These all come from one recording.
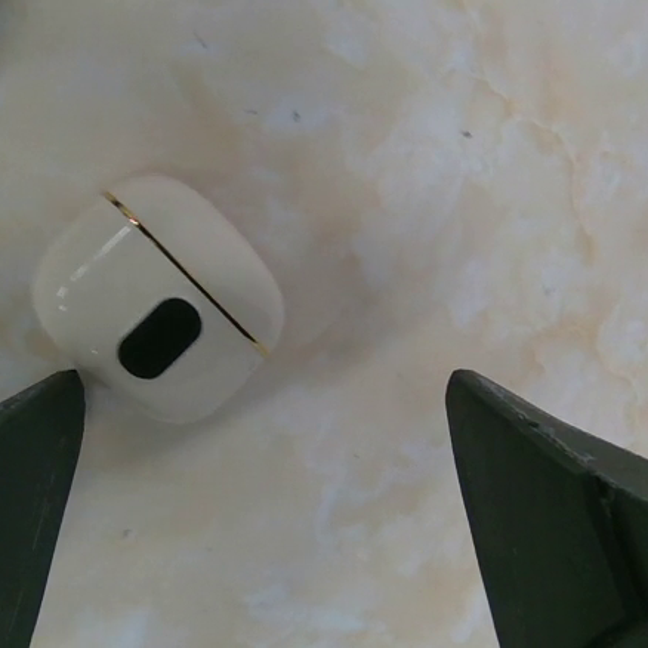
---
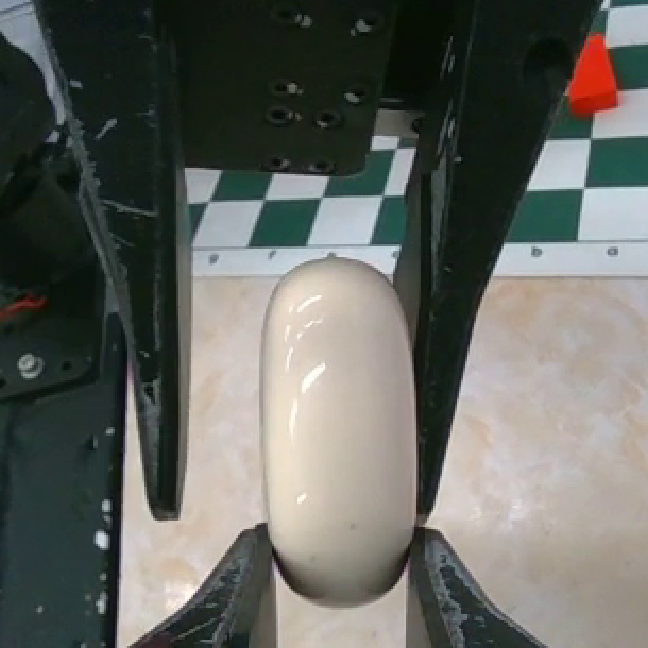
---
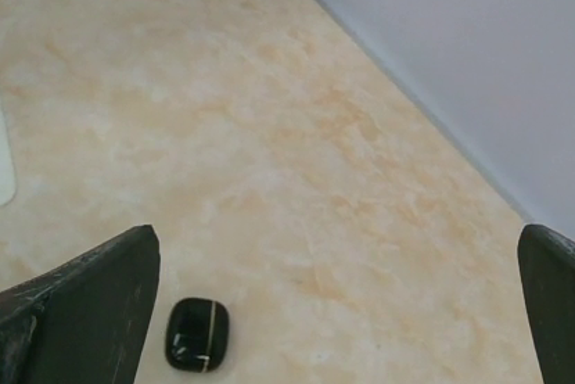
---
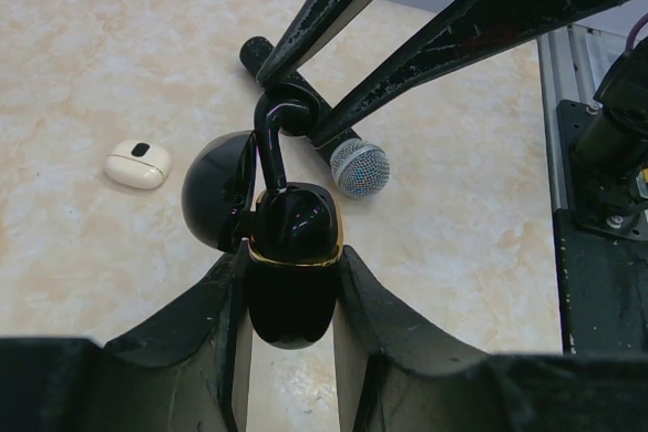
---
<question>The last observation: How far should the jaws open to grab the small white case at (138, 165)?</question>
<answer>Approximately 2.1 inches</answer>
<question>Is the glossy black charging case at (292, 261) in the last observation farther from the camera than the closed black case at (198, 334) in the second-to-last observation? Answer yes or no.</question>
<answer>No</answer>
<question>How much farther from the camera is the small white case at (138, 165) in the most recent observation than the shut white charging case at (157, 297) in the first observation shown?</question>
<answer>10.8 inches</answer>
